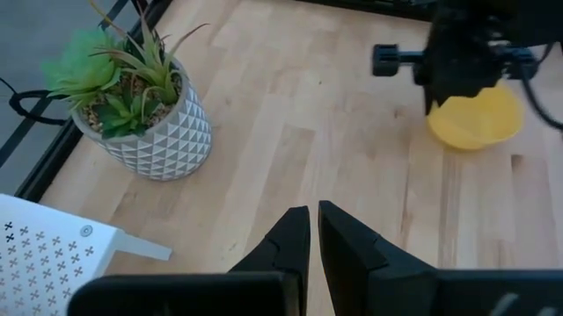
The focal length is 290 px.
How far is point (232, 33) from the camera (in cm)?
52.3
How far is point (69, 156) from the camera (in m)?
0.42
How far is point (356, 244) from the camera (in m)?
0.07
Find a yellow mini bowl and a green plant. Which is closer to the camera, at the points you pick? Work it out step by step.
Yellow mini bowl: at (473, 122), depth: about 42.3 cm
Green plant: at (83, 74), depth: about 28.1 cm
Depths: 28.1 < 42.3
Closer: green plant
